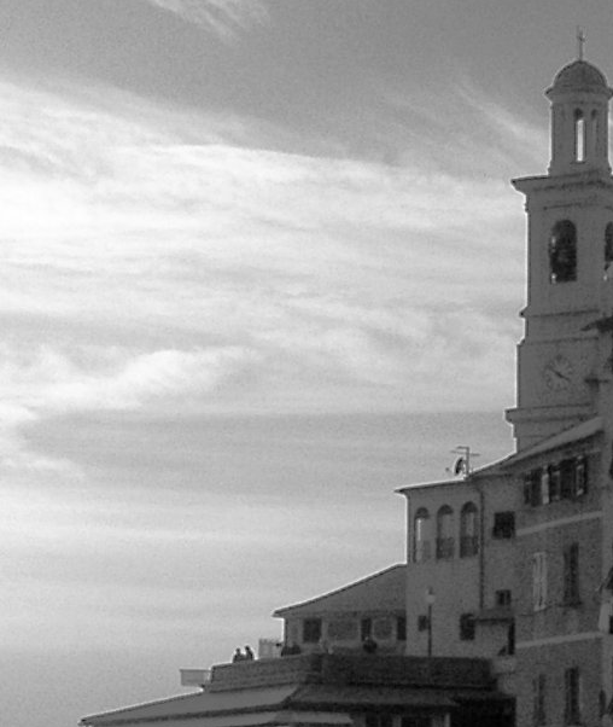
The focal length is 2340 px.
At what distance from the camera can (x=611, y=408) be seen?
63530mm

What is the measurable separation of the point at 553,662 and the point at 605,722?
12.9ft

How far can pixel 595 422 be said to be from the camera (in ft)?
215

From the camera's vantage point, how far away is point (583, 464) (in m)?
65.7

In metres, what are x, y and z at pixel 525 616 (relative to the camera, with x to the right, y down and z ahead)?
(6.53, 7.53, 69.50)

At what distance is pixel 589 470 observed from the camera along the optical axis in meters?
65.4

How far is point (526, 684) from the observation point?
6862cm

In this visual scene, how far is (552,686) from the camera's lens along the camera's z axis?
2630 inches

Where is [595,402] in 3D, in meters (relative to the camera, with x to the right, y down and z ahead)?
(9.19, 1.25, 74.37)

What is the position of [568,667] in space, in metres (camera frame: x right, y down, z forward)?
(7.41, 8.56, 65.76)

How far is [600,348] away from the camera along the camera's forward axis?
213 feet

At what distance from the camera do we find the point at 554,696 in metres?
66.6

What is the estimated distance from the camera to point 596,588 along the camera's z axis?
211 ft
